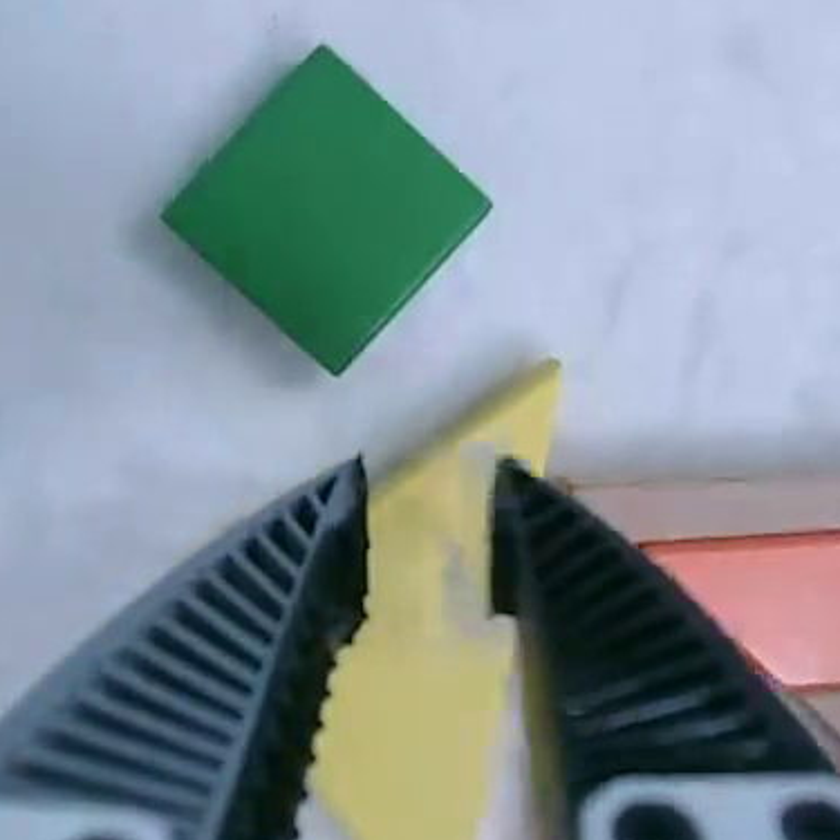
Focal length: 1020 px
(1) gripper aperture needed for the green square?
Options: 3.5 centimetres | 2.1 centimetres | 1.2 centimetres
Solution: 3.5 centimetres
